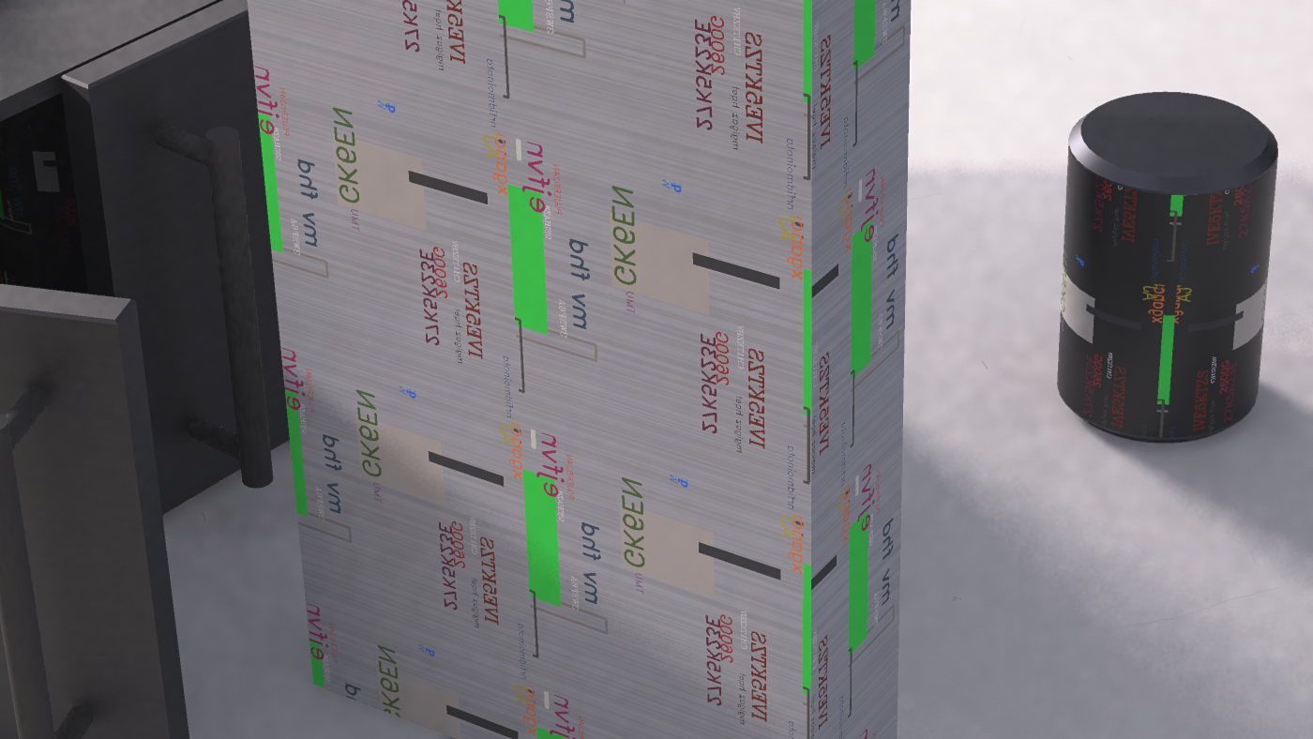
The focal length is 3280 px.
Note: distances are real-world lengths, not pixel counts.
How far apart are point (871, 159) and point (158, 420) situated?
0.351 m

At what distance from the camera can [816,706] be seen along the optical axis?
0.964 m

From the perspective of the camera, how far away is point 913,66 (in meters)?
1.465

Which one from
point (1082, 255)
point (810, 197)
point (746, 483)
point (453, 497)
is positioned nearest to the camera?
point (810, 197)

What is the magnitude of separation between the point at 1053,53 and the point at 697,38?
24.74 inches

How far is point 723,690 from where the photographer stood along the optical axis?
97.8 cm

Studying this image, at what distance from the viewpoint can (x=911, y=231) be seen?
133.6 cm

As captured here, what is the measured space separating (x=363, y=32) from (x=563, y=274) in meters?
0.089

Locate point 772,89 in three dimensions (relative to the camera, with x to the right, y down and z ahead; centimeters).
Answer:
(3.0, -7.4, 86.3)

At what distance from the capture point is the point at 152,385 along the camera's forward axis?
1.140m

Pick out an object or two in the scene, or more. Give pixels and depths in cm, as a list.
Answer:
- can [1165,265]: 115.3 cm

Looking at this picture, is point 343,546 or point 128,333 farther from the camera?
point 343,546

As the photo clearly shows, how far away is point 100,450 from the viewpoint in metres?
0.966

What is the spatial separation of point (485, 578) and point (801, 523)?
0.417ft

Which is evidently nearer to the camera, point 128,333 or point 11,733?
point 128,333

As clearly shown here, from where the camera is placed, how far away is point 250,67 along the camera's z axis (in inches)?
44.35

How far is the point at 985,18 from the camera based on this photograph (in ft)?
4.938

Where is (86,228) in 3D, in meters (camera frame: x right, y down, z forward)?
(-0.192, -0.048, 1.105)
